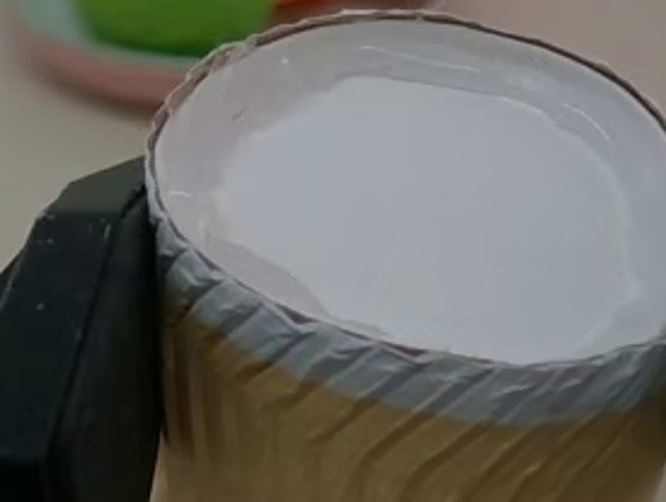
(1) Where along the depth axis is pixel <584, 321>, counting from the camera? [mm]
Solution: 80
(2) How far are pixel <553, 234> and pixel <584, 321> from each other? [mm]
Solution: 13
(3) How far into the scene is pixel <340, 498>, counting from the camera? [mm]
Solution: 81
(4) Tell me the distance from the viewpoint to pixel <662, 350>. [mm]
Solution: 78
(5) What's the as-the-crow-flies distance from pixel <340, 498> to pixel <662, 350>? [mm]
Solution: 29
(6) How far does pixel <584, 318> lie from the point of view of this shot? [mm]
Solution: 80
(7) How far from pixel <328, 294> is pixel <584, 318>? [mm]
Solution: 21
